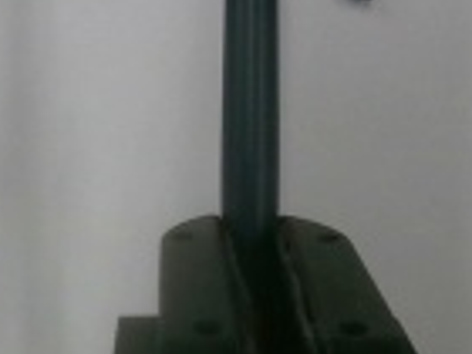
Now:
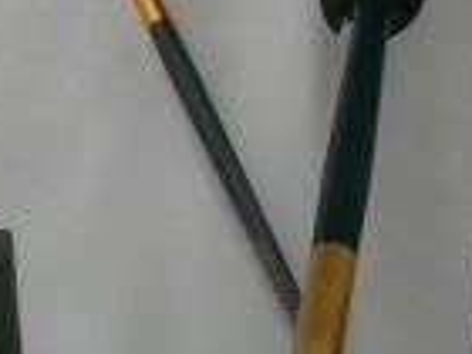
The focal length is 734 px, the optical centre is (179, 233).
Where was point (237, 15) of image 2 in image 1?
out of view
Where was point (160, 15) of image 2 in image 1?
out of view
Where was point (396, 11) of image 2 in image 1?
moved
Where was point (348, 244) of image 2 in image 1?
moved
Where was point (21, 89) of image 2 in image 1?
out of view
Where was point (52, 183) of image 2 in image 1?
out of view
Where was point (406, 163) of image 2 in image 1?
out of view
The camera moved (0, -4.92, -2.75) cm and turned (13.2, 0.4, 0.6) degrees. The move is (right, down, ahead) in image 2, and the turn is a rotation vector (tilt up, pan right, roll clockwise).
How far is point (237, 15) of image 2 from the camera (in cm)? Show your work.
Same point in image 1: out of view, so can't triangulate
Depth ~ 22.3 cm
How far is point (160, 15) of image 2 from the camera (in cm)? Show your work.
Same point in image 1: out of view, so can't triangulate
Depth ~ 21.4 cm
